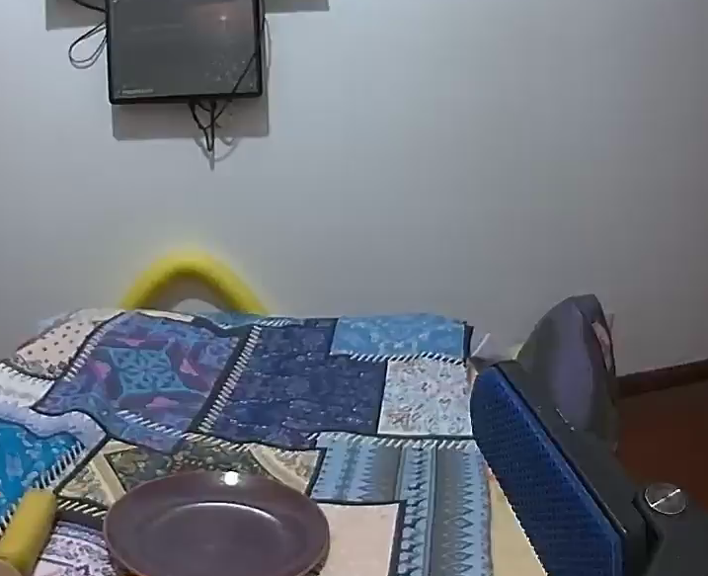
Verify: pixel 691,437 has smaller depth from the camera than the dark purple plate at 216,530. nope
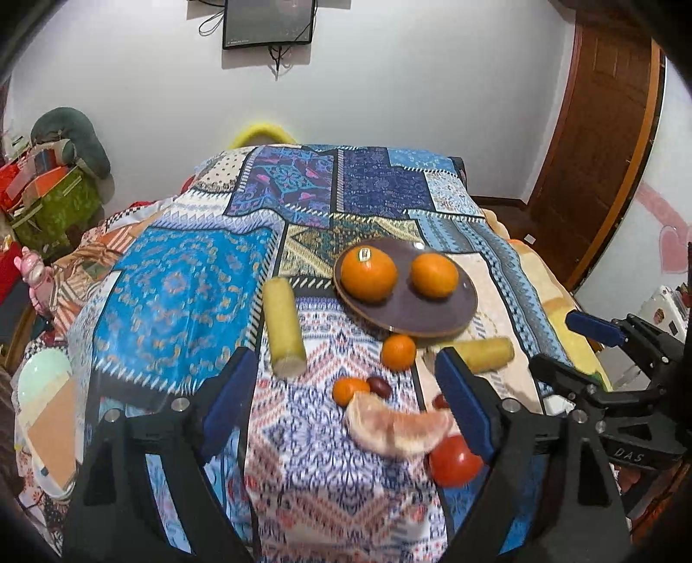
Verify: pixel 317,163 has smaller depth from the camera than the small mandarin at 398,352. nope
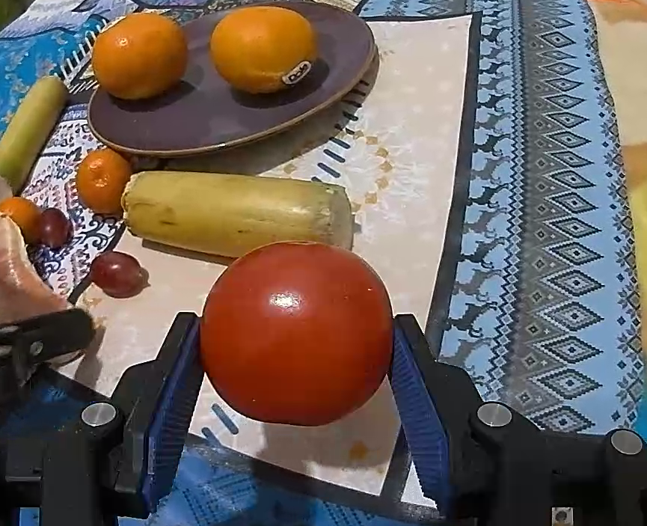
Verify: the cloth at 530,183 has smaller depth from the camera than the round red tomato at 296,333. nope
